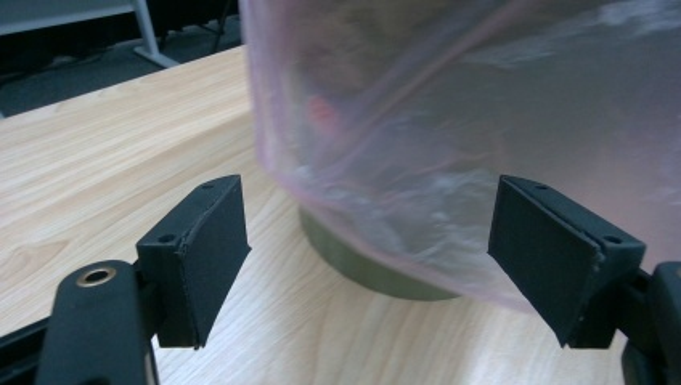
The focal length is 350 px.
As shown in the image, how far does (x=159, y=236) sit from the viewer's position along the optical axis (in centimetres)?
6.7

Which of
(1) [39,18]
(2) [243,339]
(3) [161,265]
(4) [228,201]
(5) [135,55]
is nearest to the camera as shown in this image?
(3) [161,265]

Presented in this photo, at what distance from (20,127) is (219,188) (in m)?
0.343

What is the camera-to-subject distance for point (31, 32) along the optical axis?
1.591 m

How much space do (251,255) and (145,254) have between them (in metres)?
0.169

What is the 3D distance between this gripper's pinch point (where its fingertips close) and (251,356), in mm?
118

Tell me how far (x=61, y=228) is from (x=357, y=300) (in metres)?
0.202

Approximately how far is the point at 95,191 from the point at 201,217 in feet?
0.793

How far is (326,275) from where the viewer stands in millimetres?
223

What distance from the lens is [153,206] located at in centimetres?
25.4

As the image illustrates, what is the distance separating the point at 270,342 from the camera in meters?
0.189

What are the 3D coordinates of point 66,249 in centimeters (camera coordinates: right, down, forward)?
(-17.4, 3.6, 21.9)

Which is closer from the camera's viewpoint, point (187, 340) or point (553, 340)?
point (187, 340)

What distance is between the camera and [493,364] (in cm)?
19.1

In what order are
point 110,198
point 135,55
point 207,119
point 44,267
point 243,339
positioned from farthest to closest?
point 135,55 → point 207,119 → point 110,198 → point 44,267 → point 243,339

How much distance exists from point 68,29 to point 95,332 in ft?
7.419

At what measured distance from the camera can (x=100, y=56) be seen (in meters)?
1.818

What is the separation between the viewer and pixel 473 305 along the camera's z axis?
0.217m

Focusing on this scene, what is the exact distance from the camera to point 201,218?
73 millimetres

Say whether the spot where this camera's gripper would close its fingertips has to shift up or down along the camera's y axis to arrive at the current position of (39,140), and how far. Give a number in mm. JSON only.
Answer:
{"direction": "up", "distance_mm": 53}

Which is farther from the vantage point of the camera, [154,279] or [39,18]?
[39,18]

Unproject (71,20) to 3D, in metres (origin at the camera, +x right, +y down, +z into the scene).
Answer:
(-1.190, -0.766, 1.529)

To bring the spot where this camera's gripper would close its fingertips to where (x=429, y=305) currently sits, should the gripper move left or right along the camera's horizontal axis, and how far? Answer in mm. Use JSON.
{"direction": "right", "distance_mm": 45}

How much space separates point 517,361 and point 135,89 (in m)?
0.424

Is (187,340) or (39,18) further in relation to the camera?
(39,18)

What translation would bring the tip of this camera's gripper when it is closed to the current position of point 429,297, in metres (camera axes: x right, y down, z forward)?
(0.045, 0.057, 0.101)

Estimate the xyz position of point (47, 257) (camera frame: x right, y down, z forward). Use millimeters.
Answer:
(-181, 40, 214)
